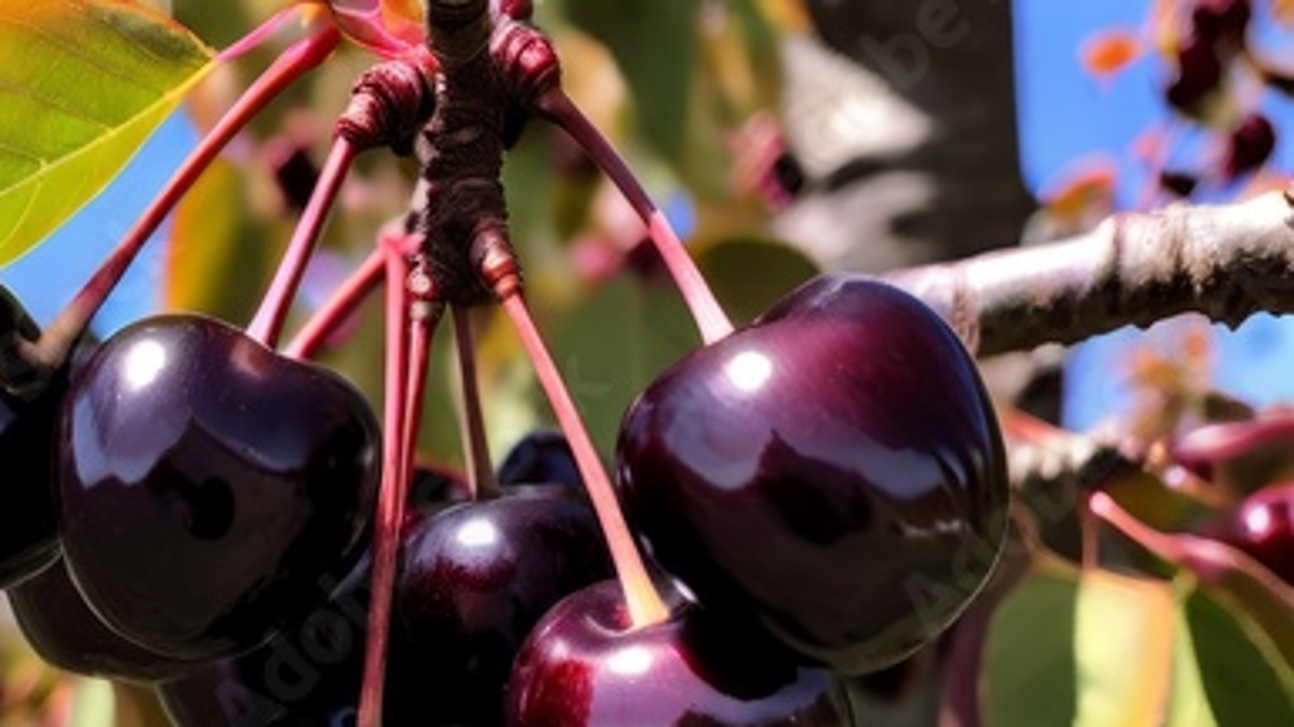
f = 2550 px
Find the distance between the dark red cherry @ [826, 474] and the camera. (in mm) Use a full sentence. The distance between the lens and the dark red cherry @ [826, 474] is 161mm.
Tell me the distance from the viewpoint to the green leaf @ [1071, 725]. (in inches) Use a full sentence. The camera sees the green leaf @ [1071, 725] at a depth of 8.9in.
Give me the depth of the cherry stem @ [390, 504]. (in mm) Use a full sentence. In camera coordinates, the cherry stem @ [390, 504] has a depth of 179mm.
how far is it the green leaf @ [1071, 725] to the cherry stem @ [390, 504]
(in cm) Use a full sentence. The distance from the green leaf @ [1071, 725] to the cherry stem @ [390, 504] is 7.9cm.
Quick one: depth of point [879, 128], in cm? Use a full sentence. The estimated depth of point [879, 128] from the camera is 33.8cm.
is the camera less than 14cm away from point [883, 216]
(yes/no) no
